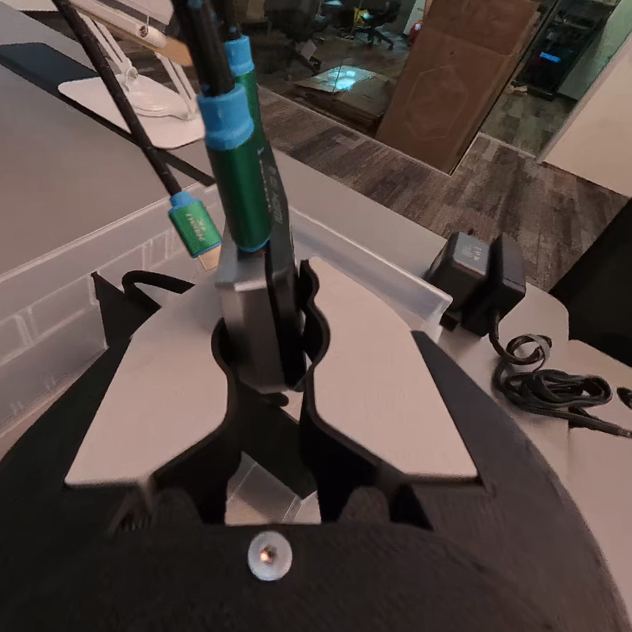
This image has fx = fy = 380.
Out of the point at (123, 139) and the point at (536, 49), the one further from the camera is the point at (536, 49).
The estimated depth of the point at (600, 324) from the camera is 0.640m.
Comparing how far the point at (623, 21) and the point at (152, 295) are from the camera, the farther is the point at (623, 21).
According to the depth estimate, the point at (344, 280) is 0.118m from the camera.
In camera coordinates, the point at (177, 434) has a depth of 0.070m.
